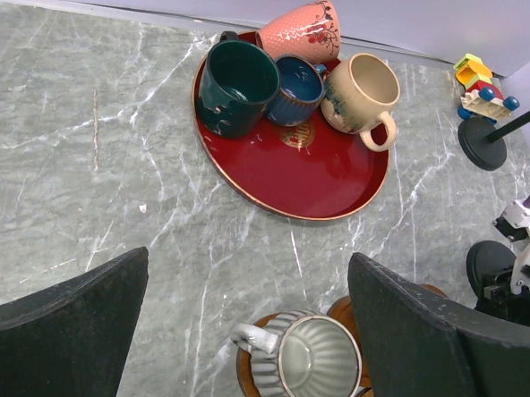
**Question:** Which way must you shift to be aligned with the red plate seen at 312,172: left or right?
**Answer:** Going by the photo, right.

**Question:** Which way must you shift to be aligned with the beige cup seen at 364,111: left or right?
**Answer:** Going by the photo, right.

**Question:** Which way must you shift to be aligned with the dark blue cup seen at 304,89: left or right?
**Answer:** Going by the photo, right.

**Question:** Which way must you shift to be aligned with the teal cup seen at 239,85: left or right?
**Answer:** Going by the photo, left.

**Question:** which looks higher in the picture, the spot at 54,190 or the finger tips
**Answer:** The spot at 54,190 is higher in the picture.

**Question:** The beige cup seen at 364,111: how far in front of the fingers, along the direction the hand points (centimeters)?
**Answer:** Looks like 32.3 centimeters.

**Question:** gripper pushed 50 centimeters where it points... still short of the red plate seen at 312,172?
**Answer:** Nope

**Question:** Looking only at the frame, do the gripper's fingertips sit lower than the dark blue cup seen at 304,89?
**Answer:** Yep.

